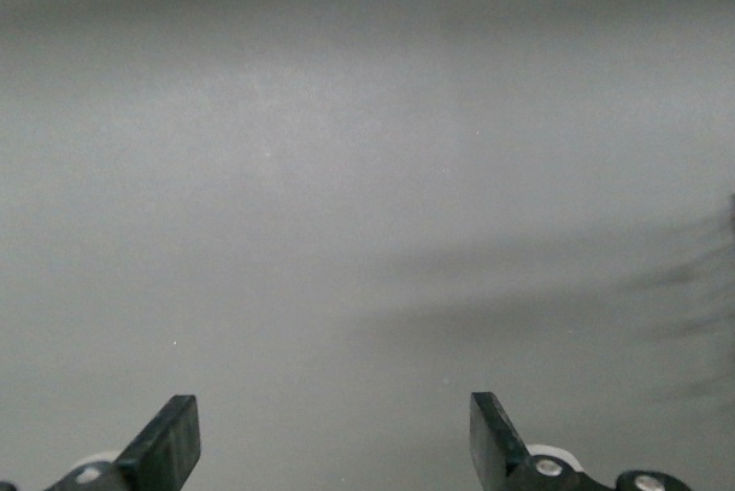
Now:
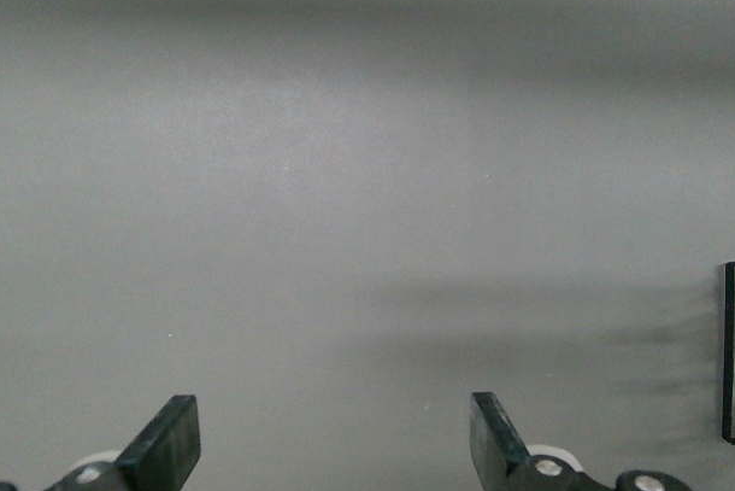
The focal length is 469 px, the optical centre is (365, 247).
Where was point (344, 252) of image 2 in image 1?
[339, 234]
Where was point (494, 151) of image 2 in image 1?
[481, 106]
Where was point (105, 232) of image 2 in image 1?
[92, 246]
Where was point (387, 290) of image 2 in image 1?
[389, 266]
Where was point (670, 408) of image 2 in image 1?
[697, 348]
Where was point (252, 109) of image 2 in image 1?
[222, 97]
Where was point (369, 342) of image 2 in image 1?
[378, 322]
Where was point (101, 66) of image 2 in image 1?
[60, 75]
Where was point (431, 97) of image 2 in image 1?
[408, 57]
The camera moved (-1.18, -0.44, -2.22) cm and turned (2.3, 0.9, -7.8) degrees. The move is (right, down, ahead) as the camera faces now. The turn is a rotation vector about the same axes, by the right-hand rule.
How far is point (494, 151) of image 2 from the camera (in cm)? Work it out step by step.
Same point in image 1: (481, 106)
Lens distortion: small
Corrected for the turn = (481, 106) rotated by (-2.3, -0.9, 7.8) degrees = (489, 143)
Parallax in y = 143 - 151 = -8 px, too small to triangulate
Depth by eye ≈ 53.7 cm
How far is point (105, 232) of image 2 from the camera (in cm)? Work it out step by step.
Same point in image 1: (92, 246)
Lens distortion: small
Corrected for the turn = (92, 246) rotated by (-2.3, -0.9, 7.8) degrees = (84, 227)
Parallax in x = 84 - 105 = -21 px
Pixels from centre = 84 - 365 = -281 px
Depth = (focal length · move right - pixels from centre · move ahead) / parallax = (469 · (-1.18) - (-281) · (-2.22)) / (-21) = (-553.42 - 623.82) / (-21) = -1177.24 / (-21) = 56.1 cm
